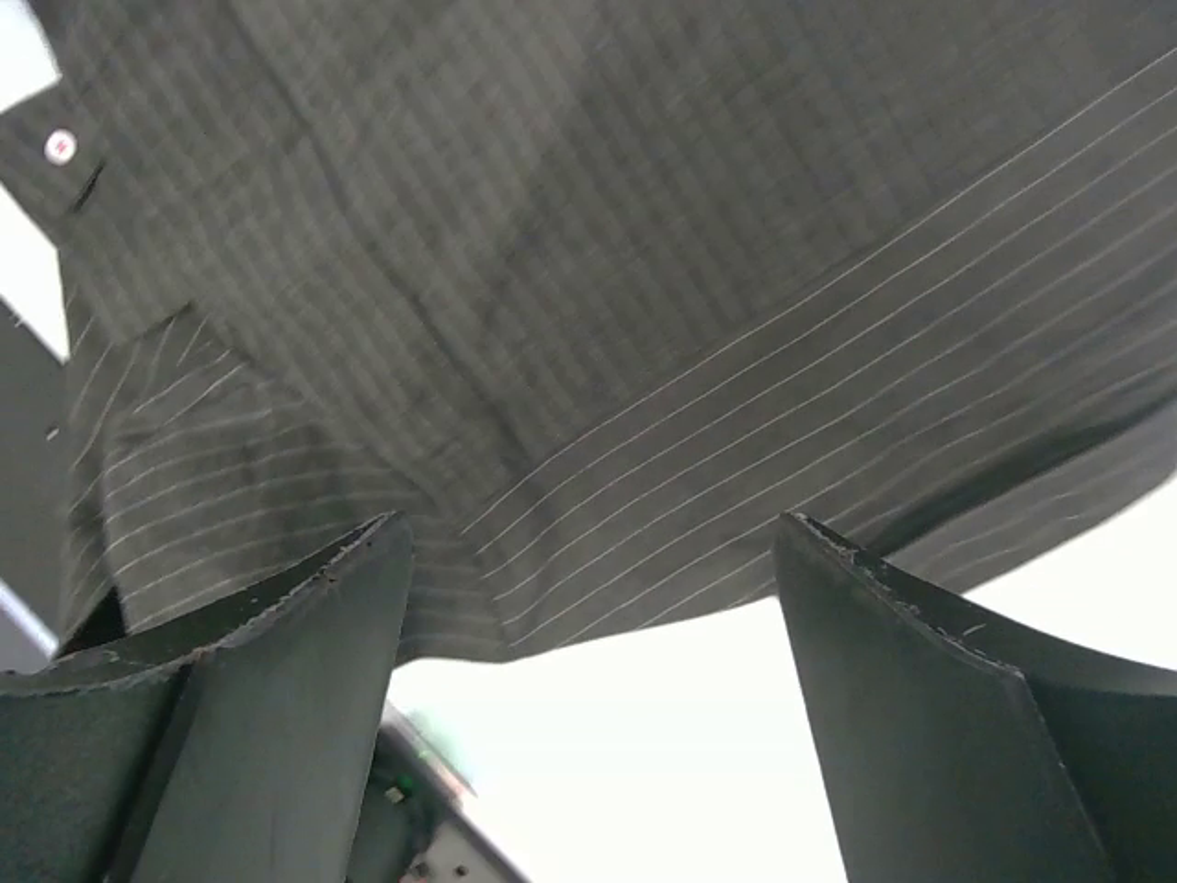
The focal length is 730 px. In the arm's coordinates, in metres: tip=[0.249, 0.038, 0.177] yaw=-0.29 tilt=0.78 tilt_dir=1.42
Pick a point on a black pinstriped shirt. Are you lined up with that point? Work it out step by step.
Black pinstriped shirt: pixel (594, 286)
Going straight down, the gripper lands at: (649, 434)
Gap right in the image: about -0.022 m
Gap up in the image: about 0.061 m
Image right, in the arm's axes = (cos(yaw), sin(yaw)) = (cos(-0.29), sin(-0.29)) = (0.958, -0.286)
Image up, in the arm's axes = (-sin(yaw), cos(yaw)) = (0.286, 0.958)
Move = gap right * image right + gap up * image up = -0.022 * (0.958, -0.286) + 0.061 * (0.286, 0.958) = (-0.004, 0.065) m
New position = tip + move = (0.249, 0.038) + (-0.004, 0.065) = (0.245, 0.103) m
Distance to move = sqrt((-0.004)^2 + 0.065^2) = 0.065 m
Lined up (within 0.02 m)? 0.065 >= 0.02, so no
